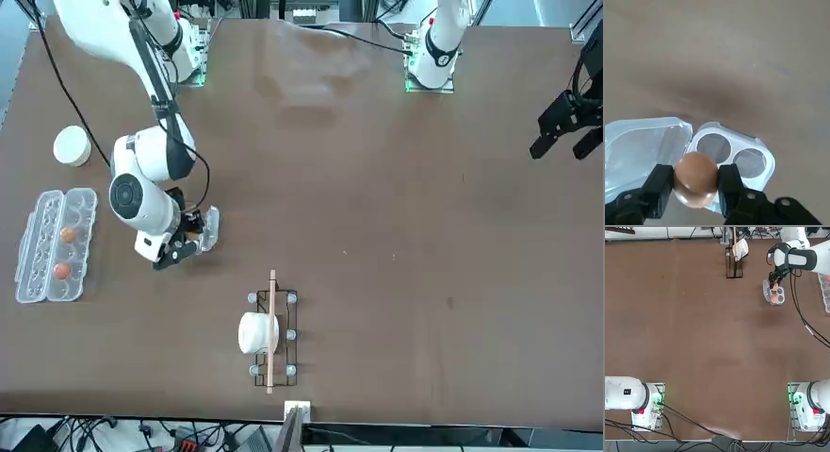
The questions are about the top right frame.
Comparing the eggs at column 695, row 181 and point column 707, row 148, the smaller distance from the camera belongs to the eggs at column 695, row 181.
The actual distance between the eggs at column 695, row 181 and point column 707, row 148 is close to 4.0 in.
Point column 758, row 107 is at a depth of 9.2 in.
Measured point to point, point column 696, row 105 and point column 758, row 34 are 4.4 in apart.
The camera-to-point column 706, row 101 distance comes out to 9.1 in.
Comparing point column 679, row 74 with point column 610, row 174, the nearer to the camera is point column 610, row 174.
